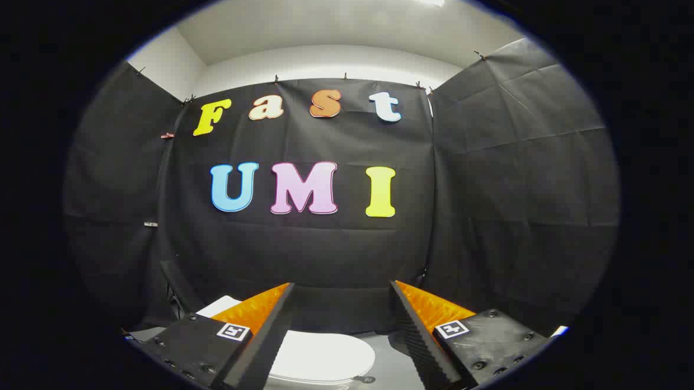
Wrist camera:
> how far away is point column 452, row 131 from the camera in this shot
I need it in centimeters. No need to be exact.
Roughly 94 centimeters.
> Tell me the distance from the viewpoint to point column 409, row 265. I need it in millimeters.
Roughly 1014 millimeters.
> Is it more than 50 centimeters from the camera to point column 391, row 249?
Yep.
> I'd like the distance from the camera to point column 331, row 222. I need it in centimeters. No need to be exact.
Roughly 101 centimeters.
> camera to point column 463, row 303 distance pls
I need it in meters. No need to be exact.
Roughly 0.68 meters.
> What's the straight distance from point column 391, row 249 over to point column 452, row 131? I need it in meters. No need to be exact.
Roughly 0.88 meters.
